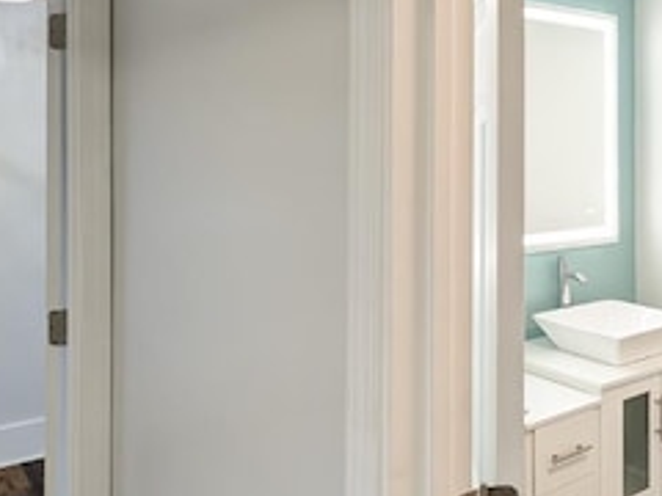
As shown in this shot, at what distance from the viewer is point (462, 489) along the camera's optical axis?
81 centimetres

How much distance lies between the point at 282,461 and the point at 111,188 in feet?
3.59

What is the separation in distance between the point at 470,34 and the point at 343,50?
0.47 feet

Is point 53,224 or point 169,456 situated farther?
point 53,224

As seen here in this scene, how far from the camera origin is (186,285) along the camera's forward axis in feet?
4.81

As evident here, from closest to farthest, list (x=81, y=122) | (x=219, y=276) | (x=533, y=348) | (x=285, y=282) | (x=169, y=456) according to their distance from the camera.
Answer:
(x=285, y=282), (x=219, y=276), (x=169, y=456), (x=81, y=122), (x=533, y=348)

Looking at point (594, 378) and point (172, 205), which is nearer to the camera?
point (172, 205)

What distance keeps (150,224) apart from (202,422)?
50 centimetres

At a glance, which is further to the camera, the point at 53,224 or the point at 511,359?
the point at 53,224

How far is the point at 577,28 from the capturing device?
301 centimetres

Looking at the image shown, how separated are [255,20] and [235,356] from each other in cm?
48

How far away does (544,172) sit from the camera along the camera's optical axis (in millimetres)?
2933

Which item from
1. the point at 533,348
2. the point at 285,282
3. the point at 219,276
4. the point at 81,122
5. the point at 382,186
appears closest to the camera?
the point at 382,186

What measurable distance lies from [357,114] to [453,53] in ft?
0.39

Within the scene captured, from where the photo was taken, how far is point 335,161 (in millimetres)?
914

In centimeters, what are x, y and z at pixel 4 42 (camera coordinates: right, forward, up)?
(-151, 440, 96)

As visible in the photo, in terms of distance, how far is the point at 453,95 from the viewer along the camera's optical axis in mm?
822

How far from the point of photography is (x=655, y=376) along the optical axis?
7.76 ft

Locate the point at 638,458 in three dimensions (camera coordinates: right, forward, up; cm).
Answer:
(100, 236, -69)

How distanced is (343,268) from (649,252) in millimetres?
2523

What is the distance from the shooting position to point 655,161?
3015 mm

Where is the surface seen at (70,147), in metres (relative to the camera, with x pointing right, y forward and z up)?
(-0.56, 2.00, 0.22)

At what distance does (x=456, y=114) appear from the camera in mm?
824
